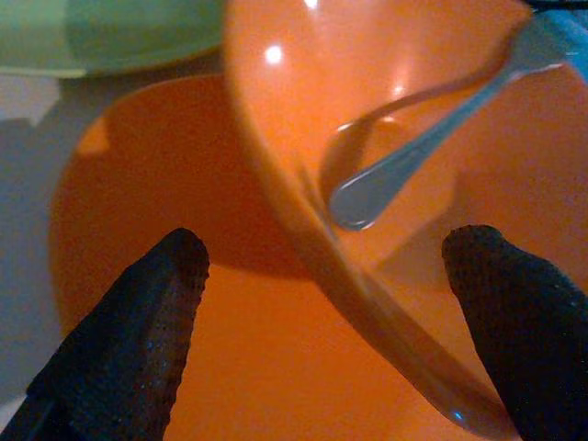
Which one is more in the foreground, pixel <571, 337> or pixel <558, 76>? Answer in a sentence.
In this photo, of pixel <571, 337> and pixel <558, 76>, the one closer to the camera is pixel <571, 337>.
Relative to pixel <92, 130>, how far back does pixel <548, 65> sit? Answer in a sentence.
In this image, pixel <548, 65> is behind pixel <92, 130> by roughly 1.8 inches.
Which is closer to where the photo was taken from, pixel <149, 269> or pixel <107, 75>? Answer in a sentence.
Of pixel <149, 269> and pixel <107, 75>, nearest the camera position is pixel <149, 269>.
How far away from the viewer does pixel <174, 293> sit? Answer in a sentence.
The depth of pixel <174, 293> is 3.0 inches.
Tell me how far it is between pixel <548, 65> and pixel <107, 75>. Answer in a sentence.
Measured point to point, pixel <548, 65> and pixel <107, 75> are 7.5 inches apart.
